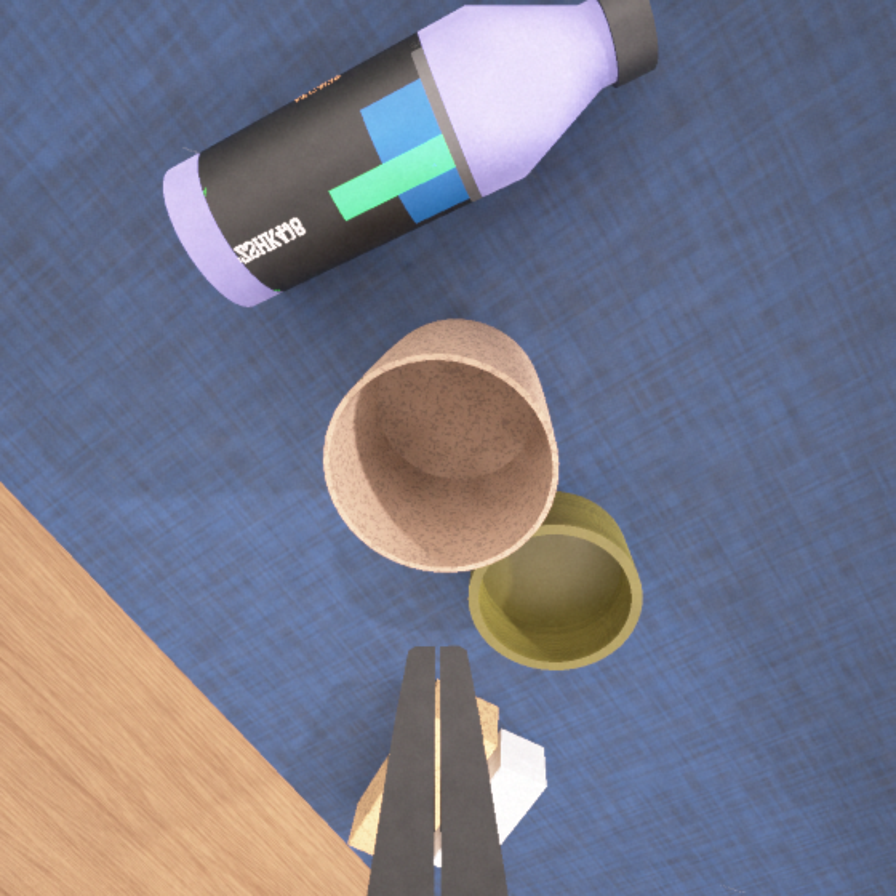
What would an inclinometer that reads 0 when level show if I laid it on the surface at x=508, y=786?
About 0°

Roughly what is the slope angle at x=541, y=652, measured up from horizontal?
About 89°

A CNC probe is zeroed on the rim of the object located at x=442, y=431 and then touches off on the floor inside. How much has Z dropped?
About 78 millimeters

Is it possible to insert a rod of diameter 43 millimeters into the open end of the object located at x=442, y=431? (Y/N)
Y

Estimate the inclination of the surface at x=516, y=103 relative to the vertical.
About 60°

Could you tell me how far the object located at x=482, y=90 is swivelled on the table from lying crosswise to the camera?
About 24°

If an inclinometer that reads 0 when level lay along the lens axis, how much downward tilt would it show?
About 68°

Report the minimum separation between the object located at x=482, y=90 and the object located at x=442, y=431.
About 37 millimeters

